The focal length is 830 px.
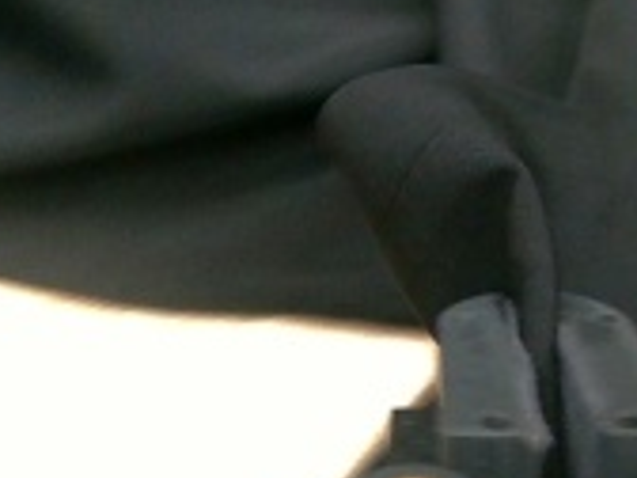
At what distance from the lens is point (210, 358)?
0.166 meters

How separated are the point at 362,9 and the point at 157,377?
95 mm

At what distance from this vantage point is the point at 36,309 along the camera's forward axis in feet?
0.576

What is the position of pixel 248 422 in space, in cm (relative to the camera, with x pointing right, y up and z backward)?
(-1.3, -3.5, -15.7)

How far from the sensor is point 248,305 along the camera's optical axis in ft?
0.559

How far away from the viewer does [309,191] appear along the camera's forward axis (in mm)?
174

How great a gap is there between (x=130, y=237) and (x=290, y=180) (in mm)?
35

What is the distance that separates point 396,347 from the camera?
0.164 m

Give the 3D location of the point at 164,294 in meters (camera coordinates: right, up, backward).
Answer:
(-0.030, -0.012, -0.173)

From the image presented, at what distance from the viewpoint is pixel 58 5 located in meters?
0.190

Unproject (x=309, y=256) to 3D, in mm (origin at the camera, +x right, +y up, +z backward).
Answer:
(-1, -4, -171)

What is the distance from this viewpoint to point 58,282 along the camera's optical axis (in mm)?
177

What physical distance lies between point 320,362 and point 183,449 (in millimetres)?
30

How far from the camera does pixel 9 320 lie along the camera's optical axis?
174 millimetres

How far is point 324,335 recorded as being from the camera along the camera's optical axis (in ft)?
0.547
